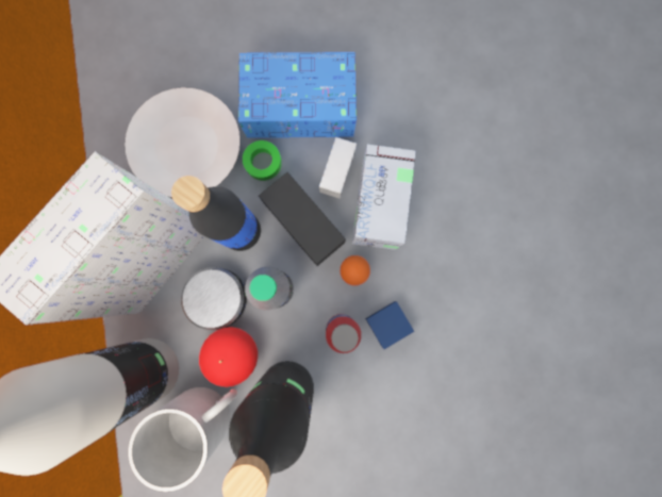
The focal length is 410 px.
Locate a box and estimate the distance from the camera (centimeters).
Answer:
(94, 249), 37.9 centimeters

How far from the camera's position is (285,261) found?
0.602 meters

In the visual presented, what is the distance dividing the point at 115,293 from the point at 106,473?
33.56 inches

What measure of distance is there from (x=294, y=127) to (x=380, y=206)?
172 mm

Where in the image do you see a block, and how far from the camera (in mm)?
[337, 167], 583 mm

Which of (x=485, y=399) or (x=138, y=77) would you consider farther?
(x=138, y=77)

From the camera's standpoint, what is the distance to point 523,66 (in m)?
0.639

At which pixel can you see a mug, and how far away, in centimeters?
(178, 440), 56.9 centimeters

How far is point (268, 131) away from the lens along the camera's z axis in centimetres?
59.7

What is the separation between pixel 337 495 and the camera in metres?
0.567

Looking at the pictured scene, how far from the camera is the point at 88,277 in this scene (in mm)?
404

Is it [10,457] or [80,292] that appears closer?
[10,457]

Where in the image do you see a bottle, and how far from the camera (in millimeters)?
[268,430], 352 millimeters

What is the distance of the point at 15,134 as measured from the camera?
936 millimetres

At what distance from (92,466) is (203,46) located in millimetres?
998

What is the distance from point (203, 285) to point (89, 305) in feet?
0.475

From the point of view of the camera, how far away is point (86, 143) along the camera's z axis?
618 mm

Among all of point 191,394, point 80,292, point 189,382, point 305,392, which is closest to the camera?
point 80,292

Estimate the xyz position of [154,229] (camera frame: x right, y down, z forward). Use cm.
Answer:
(-19.3, -2.1, 45.4)

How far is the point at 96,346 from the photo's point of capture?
1.114 m

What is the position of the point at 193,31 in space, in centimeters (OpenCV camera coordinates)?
(-21.3, -33.6, 64.0)
